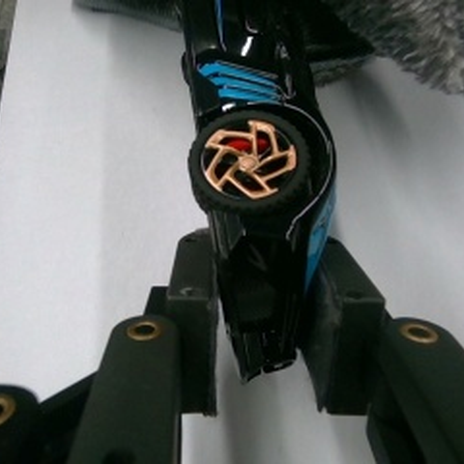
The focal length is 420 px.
gripper opening for the bronze-spoked wheel at pixel (250,159): 20 millimetres
camera range to the bronze-spoked wheel at pixel (250,159): 73 millimetres
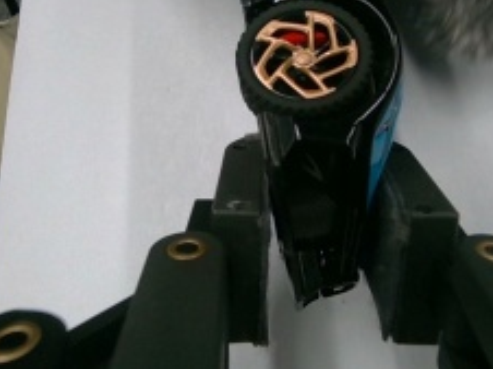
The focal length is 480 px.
camera range to the bronze-spoked wheel at pixel (306,44): 72 millimetres
